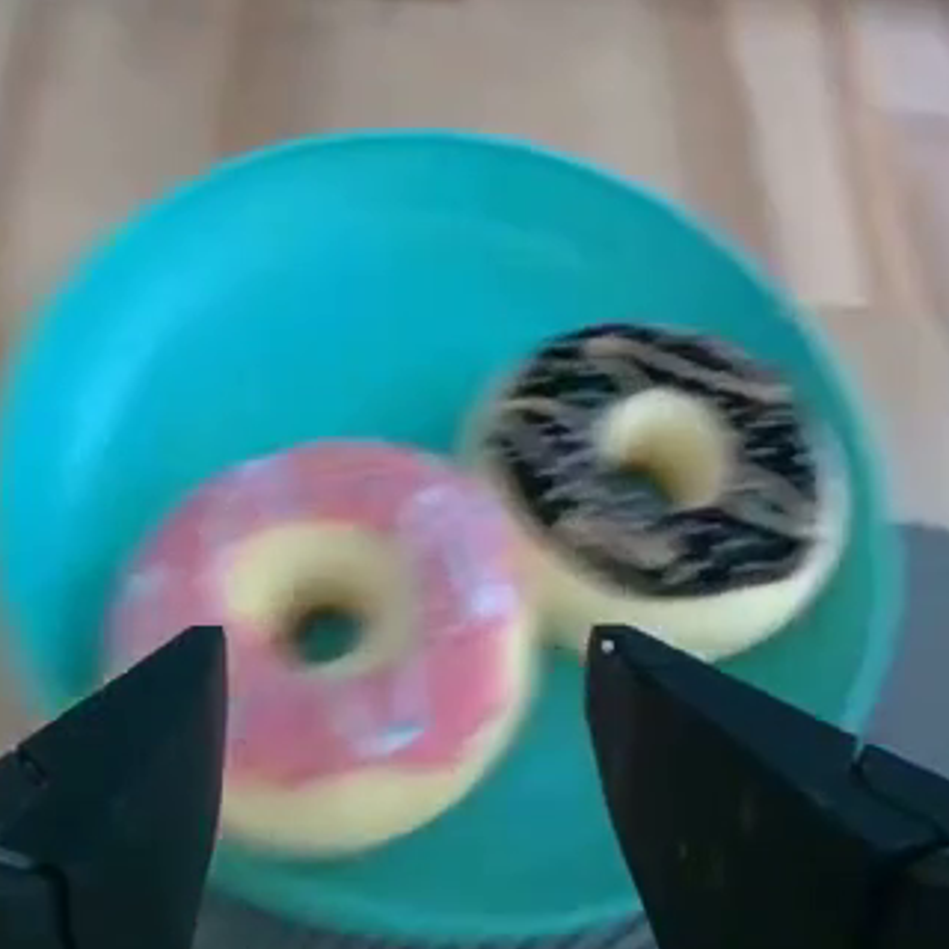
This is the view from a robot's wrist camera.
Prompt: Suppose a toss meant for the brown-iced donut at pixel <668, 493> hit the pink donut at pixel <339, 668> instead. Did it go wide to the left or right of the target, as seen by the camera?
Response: left

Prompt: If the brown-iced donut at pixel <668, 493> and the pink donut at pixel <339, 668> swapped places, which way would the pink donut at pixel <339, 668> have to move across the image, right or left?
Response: right

